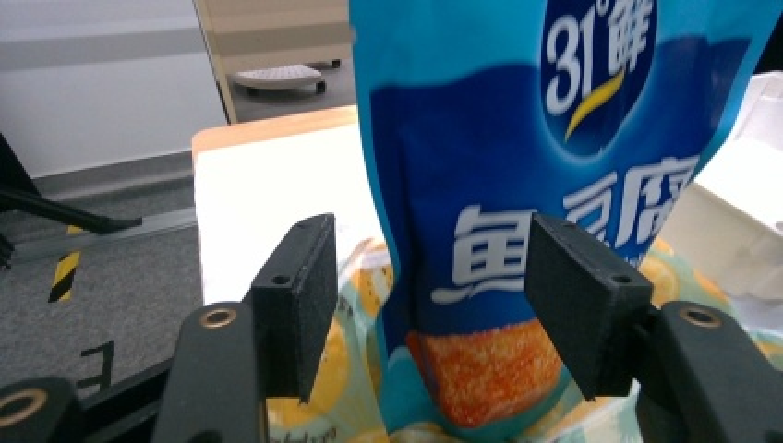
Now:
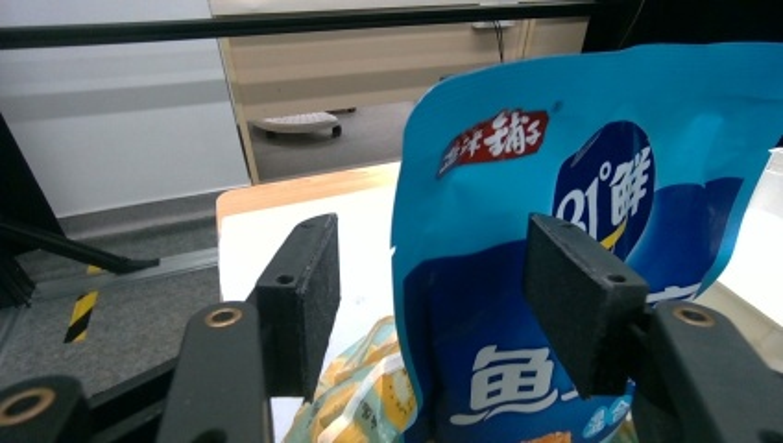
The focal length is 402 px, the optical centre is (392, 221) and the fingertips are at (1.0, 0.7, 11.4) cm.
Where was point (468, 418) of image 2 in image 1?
[450, 294]
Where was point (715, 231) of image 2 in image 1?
[717, 101]
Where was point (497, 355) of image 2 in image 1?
[482, 219]
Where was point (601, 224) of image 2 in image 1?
[596, 68]
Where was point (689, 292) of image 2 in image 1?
[688, 165]
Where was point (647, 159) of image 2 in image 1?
[649, 2]
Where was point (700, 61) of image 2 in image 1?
out of view
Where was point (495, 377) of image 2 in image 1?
[480, 246]
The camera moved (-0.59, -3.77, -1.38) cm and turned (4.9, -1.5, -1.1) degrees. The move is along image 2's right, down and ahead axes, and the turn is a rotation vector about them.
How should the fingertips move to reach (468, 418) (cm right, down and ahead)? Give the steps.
Match in image 1: (450, 294)
Lens distortion: small
Corrected for the turn = (450, 294) rotated by (-4.9, 1.5, 1.1) degrees = (460, 332)
Disparity in y = 332 - 418 = -86 px
Pixels from centre = 332 - 221 = 111 px
Depth = (focal length · move down - pixels from centre · move ahead) / disparity = (402 · (-3.77) - 111 · (-1.38)) / (-86) = (-1515.54 - (-153.18)) / (-86) = -1362.36 / (-86) = 15.8 cm
Right of the camera = (x - centre x) · depth / focal length = (468 - 392) · 15.8 / 402 = 3.0 cm
Down from the camera = (y - centre y) · depth / focal length = (418 - 221) · 15.8 / 402 = 7.7 cm
Offset = (right, down, depth) - fingertips = (3.0, 7.7, 15.8) - (1.0, 0.7, 11.4) = (2.0, 7.0, 4.4) cm
Between the fingers? no
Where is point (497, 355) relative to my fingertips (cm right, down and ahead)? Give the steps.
Match in image 1: (482, 219)
Lens distortion: small
Corrected for the turn = (482, 219) rotated by (-4.9, 1.5, 1.1) degrees = (493, 255)
Disparity in y = 255 - 355 = -100 px
Pixels from centre = 255 - 221 = 34 px
Depth = (focal length · move down - pixels from centre · move ahead) / disparity = (402 · (-3.77) - 34 · (-1.38)) / (-100) = (-1515.54 - (-46.92)) / (-100) = -1468.62 / (-100) = 14.7 cm
Right of the camera = (x - centre x) · depth / focal length = (497 - 392) · 14.7 / 402 = 3.8 cm
Down from the camera = (y - centre y) · depth / focal length = (355 - 221) · 14.7 / 402 = 4.9 cm
Offset = (right, down, depth) - fingertips = (3.8, 4.9, 14.7) - (1.0, 0.7, 11.4) = (2.8, 4.2, 3.3) cm
Between the fingers? no
